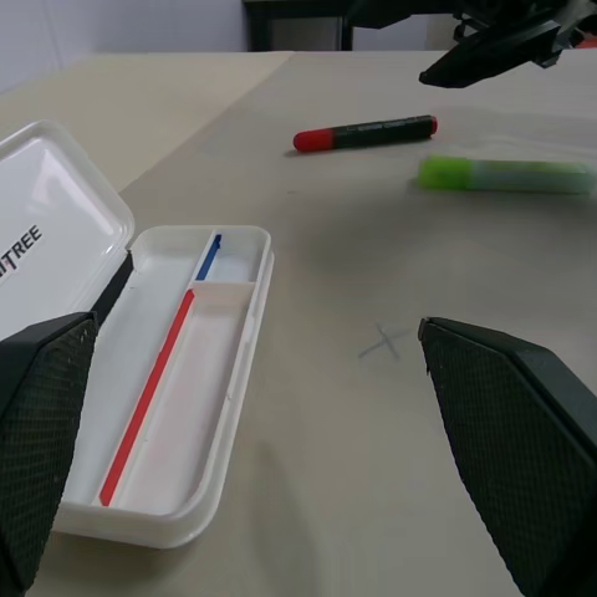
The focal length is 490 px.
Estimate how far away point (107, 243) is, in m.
0.27
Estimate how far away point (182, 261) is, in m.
0.30
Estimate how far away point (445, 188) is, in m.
0.36
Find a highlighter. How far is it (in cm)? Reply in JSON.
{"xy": [508, 174], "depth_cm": 34.1}
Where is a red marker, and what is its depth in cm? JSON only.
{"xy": [365, 131], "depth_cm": 43.0}
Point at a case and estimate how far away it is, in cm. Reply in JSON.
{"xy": [246, 266], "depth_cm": 28.8}
